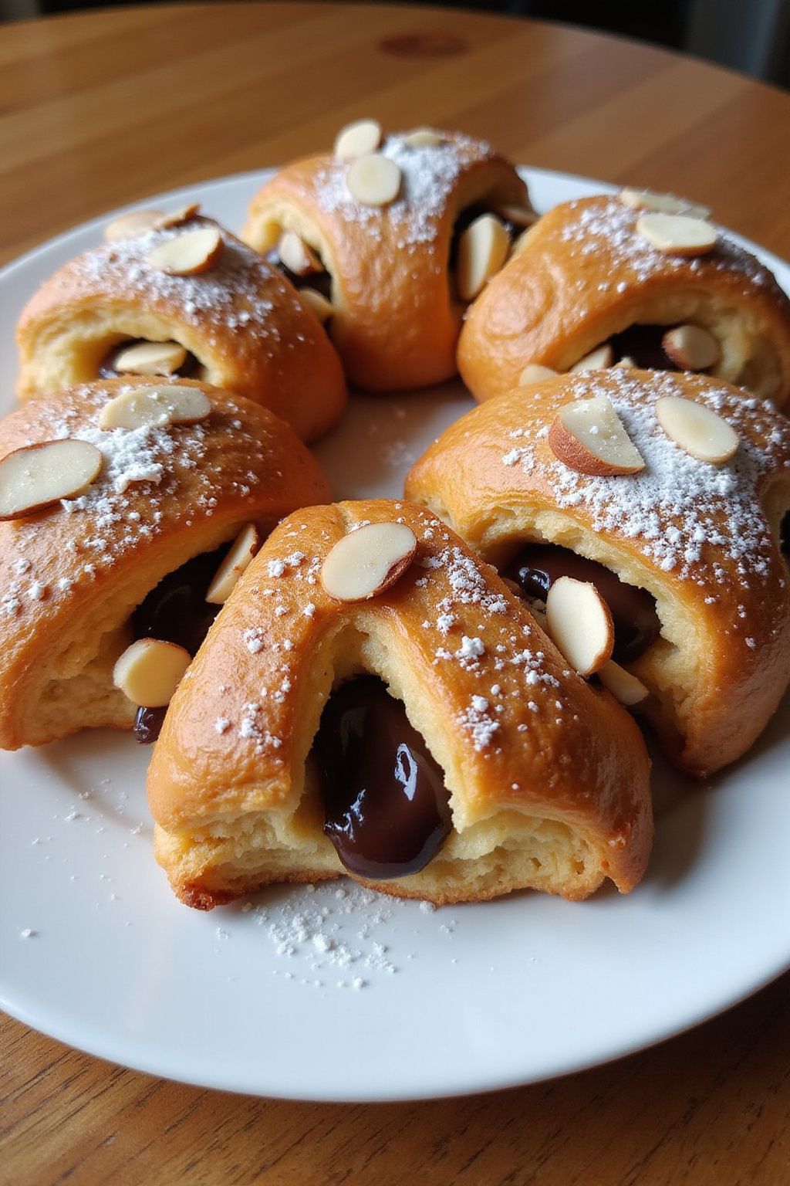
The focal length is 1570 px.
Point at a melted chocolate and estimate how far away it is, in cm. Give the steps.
Location: (379, 783)
Endpoints: (351, 681), (403, 875)
Span in pixels = sqrt((403 - 351)^2 + (875 - 681)^2) = 201 px
Real span: about 3.5 cm
Depth = focal length * real span / span in pixels = 1570 * 3.5 / 201 = 27.3 cm
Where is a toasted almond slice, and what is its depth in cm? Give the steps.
Location: (155, 407)
Endpoints: (99, 415), (210, 401)
Span in pixels = sqrt((210 - 99)^2 + (415 - 401)^2) = 112 px
Real span: about 2.3 cm
Depth = focal length * real span / span in pixels = 1570 * 2.3 / 112 = 32.2 cm
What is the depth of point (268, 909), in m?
0.277
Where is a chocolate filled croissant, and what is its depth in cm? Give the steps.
Location: (389, 728)
Endpoints: (180, 686), (646, 781)
Span in pixels = sqrt((646 - 180)^2 + (781 - 686)^2) = 476 px
Real span: about 8.3 cm
Depth = focal length * real span / span in pixels = 1570 * 8.3 / 476 = 27.4 cm
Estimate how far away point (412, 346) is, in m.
0.381
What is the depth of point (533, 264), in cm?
36.3
